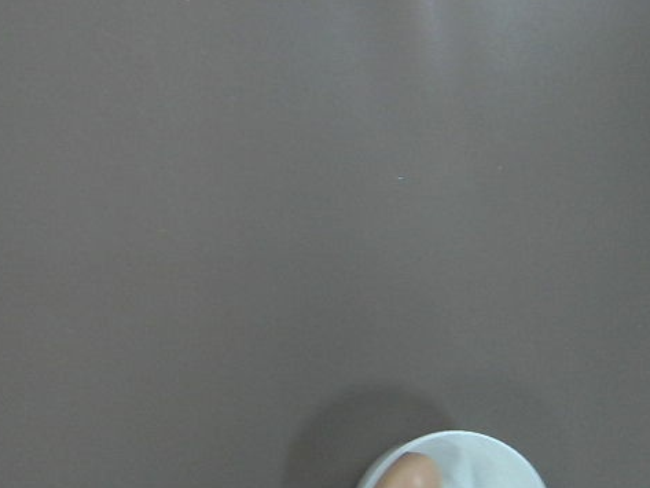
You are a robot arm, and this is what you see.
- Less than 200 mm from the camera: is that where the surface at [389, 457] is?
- nope
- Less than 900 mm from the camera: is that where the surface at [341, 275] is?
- yep
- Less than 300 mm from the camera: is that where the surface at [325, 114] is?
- nope
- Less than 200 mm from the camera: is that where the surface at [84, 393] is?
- nope
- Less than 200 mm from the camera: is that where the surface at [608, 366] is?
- nope
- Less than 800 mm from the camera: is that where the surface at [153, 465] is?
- yep
